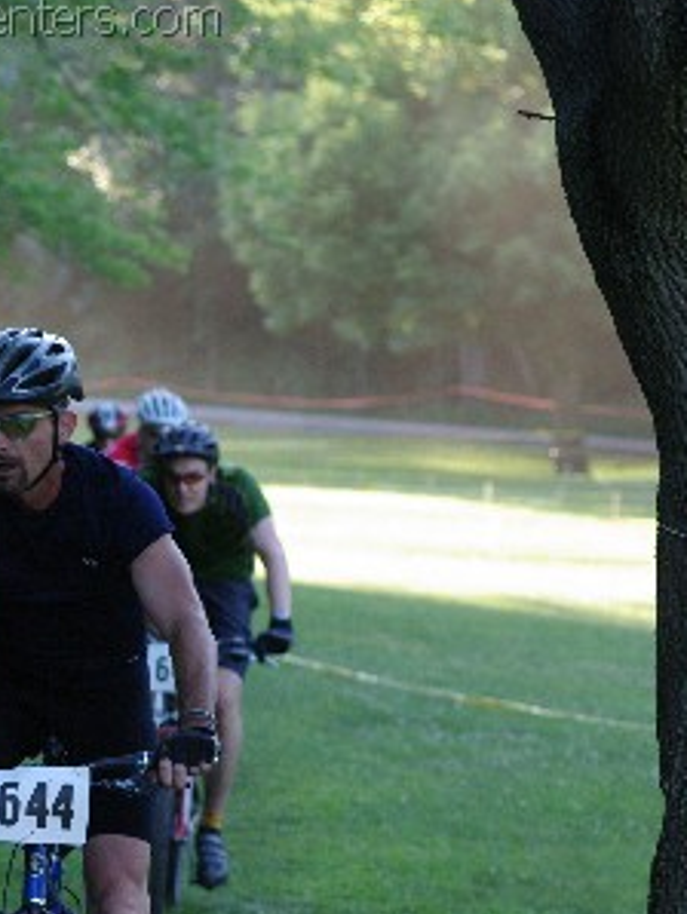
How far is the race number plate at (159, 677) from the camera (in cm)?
2100.6
